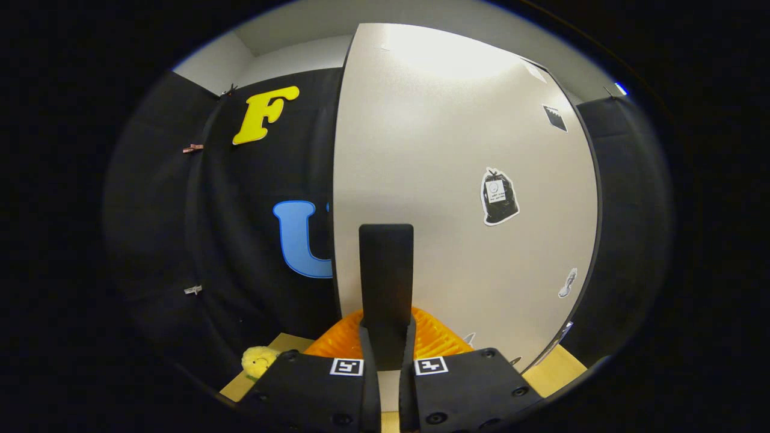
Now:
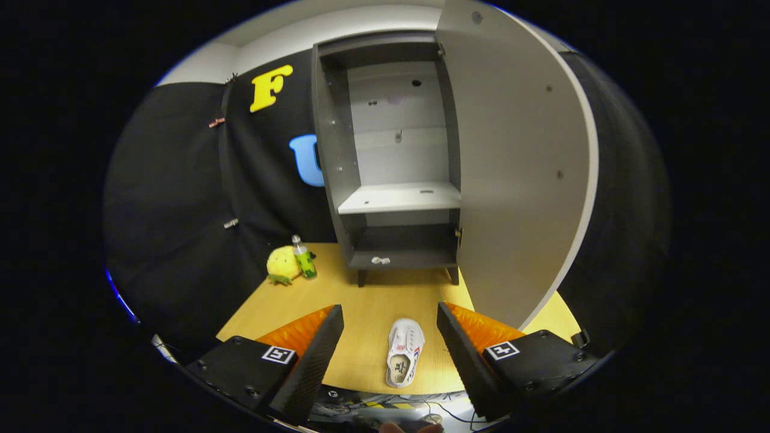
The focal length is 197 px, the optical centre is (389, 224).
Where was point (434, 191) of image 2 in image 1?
hidden
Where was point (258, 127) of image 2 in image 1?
[238, 171]
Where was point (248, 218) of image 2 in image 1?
[215, 288]
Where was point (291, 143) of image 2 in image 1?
[277, 207]
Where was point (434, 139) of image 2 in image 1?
hidden
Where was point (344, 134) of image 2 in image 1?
hidden
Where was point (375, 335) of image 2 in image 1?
out of view
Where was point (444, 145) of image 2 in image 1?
hidden
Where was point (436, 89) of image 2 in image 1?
hidden
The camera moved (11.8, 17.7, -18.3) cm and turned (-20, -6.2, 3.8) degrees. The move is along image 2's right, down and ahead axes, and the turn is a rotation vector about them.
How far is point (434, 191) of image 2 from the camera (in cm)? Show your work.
Same point in image 1: hidden, so can't triangulate
Estimated depth ≈ 60.6 cm
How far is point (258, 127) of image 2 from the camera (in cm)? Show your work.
Same point in image 1: (238, 171)
Lens distortion: too large to triangulate
Estimated depth ≈ 71.8 cm
